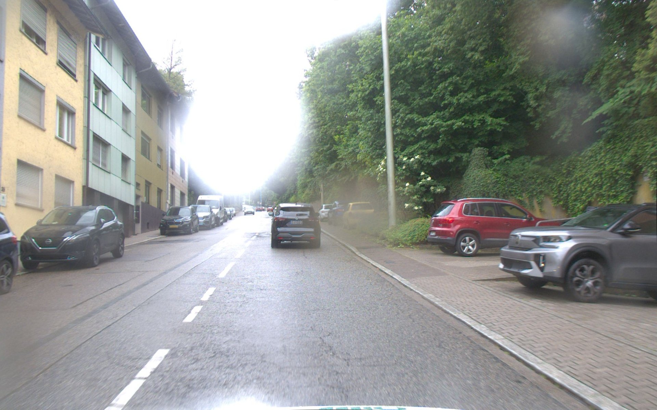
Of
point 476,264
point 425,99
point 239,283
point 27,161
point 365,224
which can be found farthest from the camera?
point 365,224

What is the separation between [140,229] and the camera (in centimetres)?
3305

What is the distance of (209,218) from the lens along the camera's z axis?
1524 inches

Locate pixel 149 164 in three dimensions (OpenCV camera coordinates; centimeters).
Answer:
(-1172, -222, 3507)

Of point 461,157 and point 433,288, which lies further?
point 461,157

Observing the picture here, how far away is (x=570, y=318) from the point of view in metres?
7.15

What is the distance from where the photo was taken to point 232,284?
36.1ft

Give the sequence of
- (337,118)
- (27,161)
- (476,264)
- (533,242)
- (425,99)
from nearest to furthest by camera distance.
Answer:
(533,242)
(476,264)
(27,161)
(425,99)
(337,118)

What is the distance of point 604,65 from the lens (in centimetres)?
1793

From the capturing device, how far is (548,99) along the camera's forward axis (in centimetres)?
1922

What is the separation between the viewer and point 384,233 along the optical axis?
815 inches

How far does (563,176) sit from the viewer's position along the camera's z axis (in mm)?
19867

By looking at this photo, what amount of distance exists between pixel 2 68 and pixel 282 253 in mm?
10130

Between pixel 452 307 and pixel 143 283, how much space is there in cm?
636

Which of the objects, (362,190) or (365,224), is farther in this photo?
(362,190)

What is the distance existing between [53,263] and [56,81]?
970cm

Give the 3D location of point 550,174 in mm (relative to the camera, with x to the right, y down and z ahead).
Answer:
(7855, -950, 20024)

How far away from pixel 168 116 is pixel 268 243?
22.1m

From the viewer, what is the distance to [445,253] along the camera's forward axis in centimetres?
1806

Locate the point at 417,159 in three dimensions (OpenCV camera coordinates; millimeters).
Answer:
(3137, -1502, 20625)

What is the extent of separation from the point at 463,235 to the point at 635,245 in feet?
25.1

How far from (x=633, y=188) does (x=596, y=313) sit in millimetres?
10551

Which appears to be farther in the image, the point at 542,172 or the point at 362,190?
the point at 362,190
